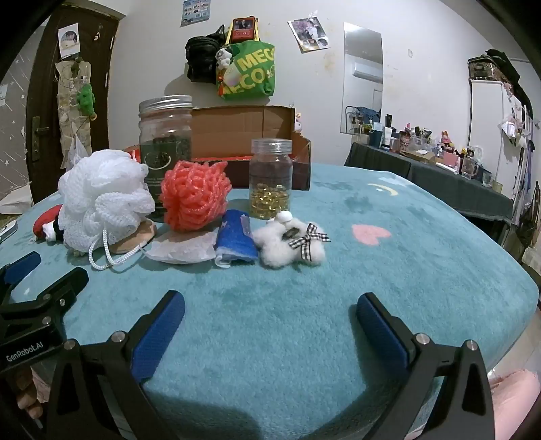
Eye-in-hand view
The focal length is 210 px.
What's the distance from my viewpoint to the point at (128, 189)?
0.131 meters
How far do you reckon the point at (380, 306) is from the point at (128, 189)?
0.184 meters
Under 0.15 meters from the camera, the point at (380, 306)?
yes
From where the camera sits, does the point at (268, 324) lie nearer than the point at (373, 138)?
yes
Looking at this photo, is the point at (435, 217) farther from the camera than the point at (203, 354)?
yes
